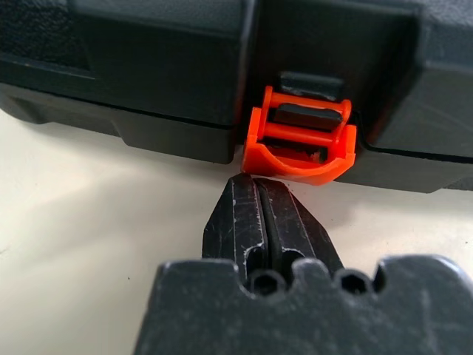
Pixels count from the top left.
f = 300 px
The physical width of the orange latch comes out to 1 inch.
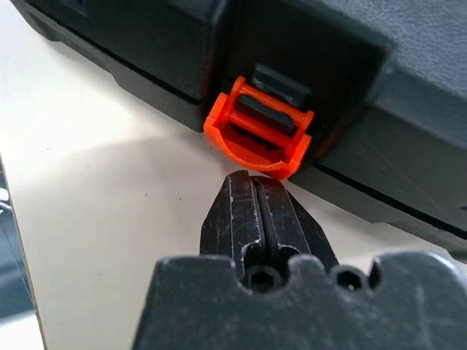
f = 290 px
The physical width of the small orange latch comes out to 1 inch.
